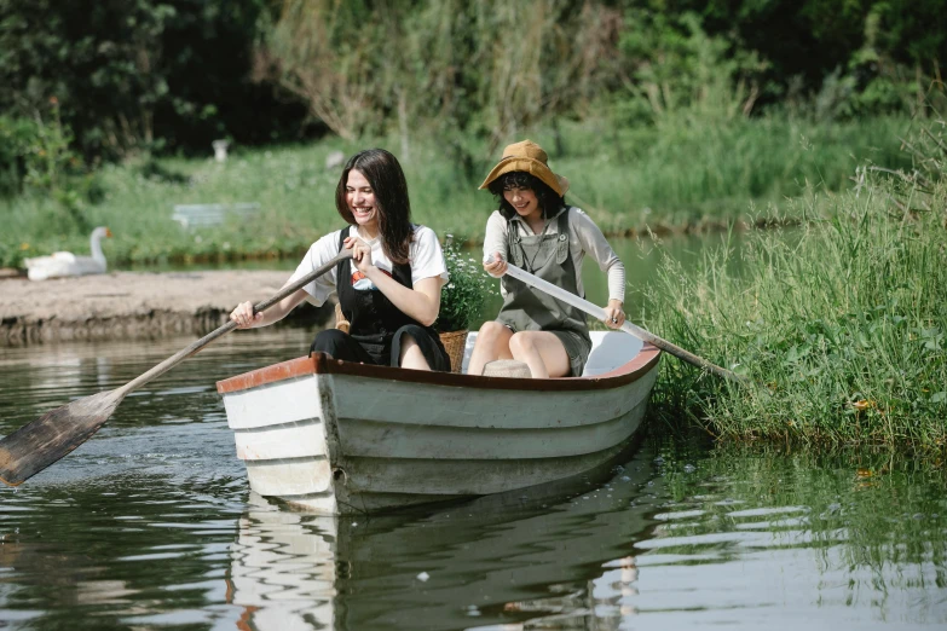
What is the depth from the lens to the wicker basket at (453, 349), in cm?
1450.0
